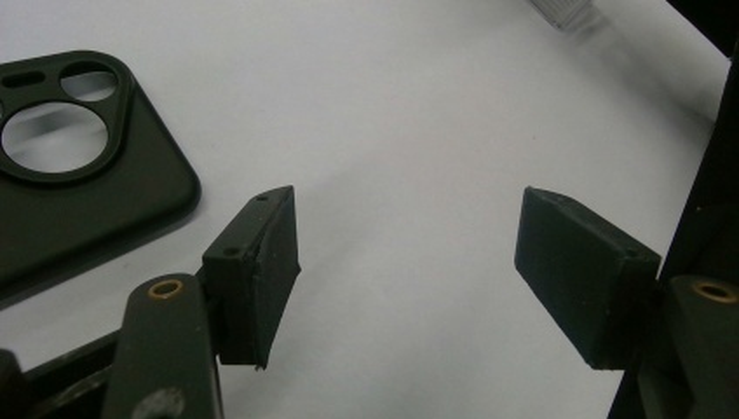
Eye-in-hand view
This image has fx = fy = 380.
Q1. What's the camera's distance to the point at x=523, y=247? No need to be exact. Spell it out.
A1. eleven centimetres

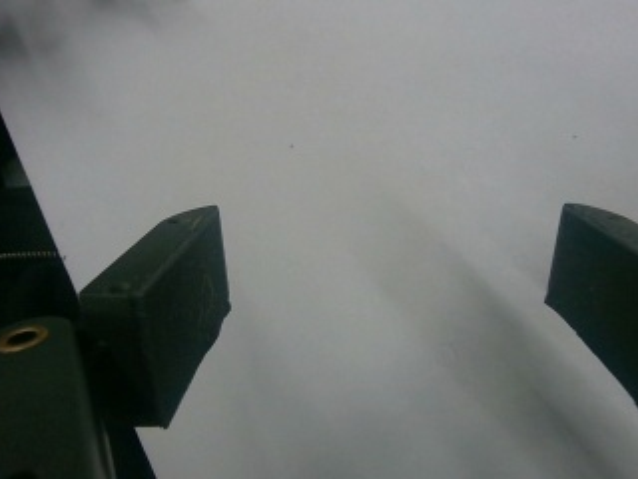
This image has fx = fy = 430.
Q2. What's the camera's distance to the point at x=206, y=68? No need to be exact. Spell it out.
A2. twenty-three centimetres

